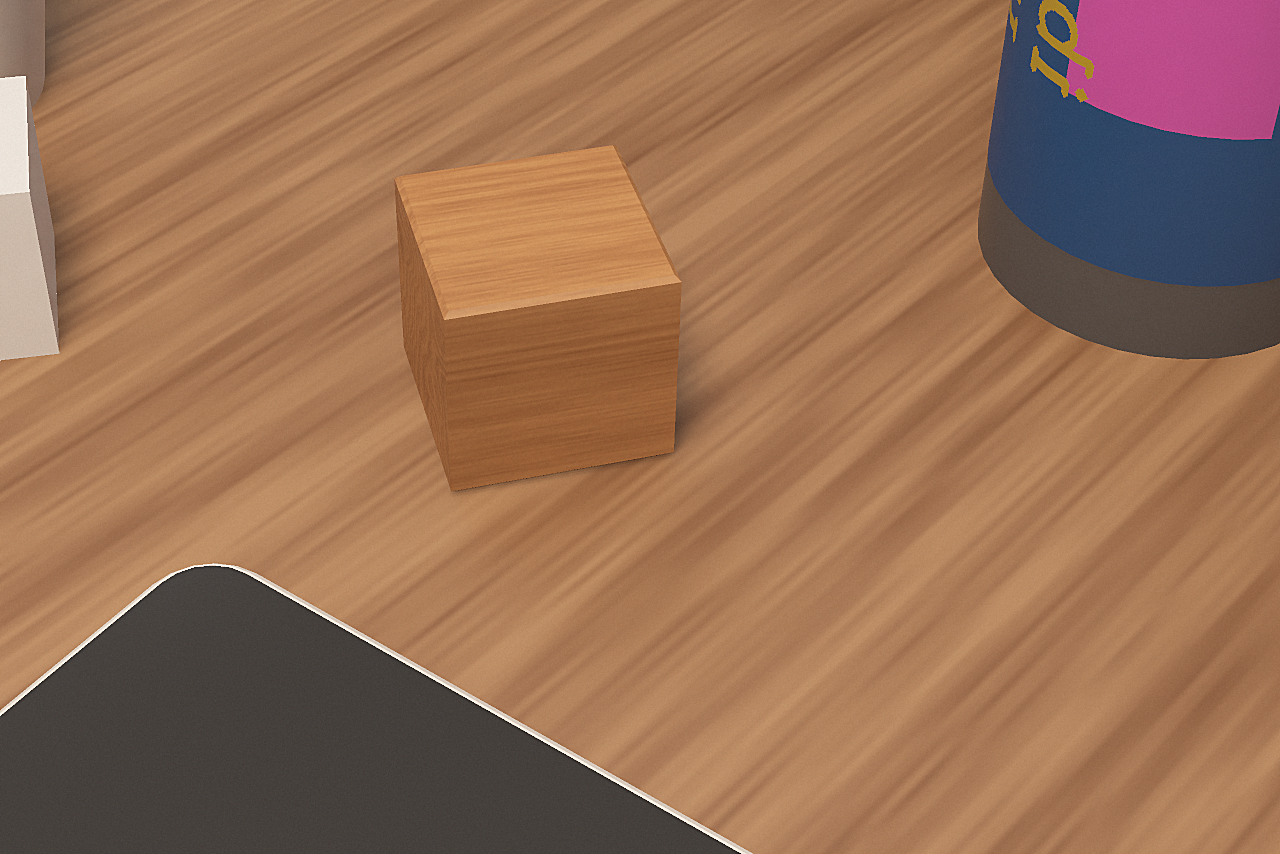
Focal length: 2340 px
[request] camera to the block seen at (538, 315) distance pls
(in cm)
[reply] approx. 33.0 cm
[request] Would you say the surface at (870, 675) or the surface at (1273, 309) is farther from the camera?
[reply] the surface at (1273, 309)
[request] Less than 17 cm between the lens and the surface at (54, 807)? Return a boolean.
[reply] false
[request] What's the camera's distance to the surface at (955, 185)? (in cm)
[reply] approx. 41.0 cm
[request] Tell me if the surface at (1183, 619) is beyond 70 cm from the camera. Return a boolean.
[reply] false
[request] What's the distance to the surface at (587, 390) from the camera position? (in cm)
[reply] approx. 34.2 cm
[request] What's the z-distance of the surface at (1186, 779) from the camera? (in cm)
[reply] approx. 31.1 cm
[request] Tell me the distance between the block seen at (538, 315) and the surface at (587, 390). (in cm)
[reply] approx. 1.7 cm
